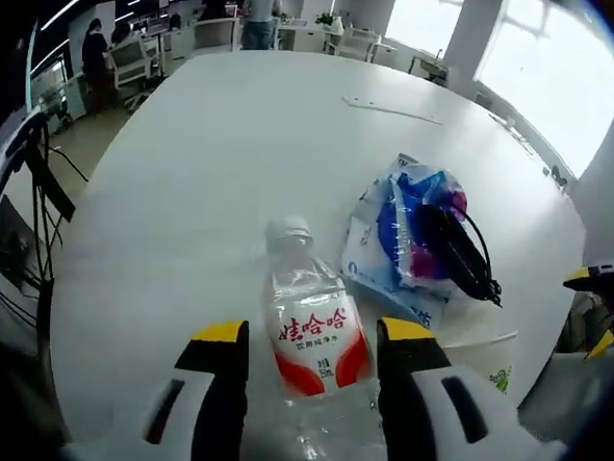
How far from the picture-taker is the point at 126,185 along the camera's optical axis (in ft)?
0.640

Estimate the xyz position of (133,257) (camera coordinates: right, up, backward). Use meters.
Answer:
(-0.157, -0.025, -0.153)

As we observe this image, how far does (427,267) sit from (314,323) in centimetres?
11.6

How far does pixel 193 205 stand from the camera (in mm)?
194

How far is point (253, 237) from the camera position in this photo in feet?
0.605

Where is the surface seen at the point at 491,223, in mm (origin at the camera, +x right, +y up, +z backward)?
(286, 10, -251)

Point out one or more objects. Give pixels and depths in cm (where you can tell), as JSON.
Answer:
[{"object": "black cable", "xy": [459, 253]}, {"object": "bottle", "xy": [308, 337], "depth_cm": 9.6}, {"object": "blue-and-white bag", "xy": [407, 238], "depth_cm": 18.1}, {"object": "paper cup", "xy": [485, 357]}, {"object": "table", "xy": [203, 167], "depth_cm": 22.6}]

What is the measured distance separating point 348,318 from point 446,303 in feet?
0.421

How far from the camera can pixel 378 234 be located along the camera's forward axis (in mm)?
193

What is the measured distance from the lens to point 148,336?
12.1cm

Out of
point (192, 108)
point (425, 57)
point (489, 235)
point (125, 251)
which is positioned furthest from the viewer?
point (425, 57)

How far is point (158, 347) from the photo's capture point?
0.389 ft

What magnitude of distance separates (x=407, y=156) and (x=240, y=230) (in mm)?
226

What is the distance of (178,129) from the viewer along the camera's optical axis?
0.874 feet

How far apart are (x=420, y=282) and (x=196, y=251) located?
0.618 feet

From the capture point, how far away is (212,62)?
20.15 inches

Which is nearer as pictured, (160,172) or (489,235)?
(160,172)
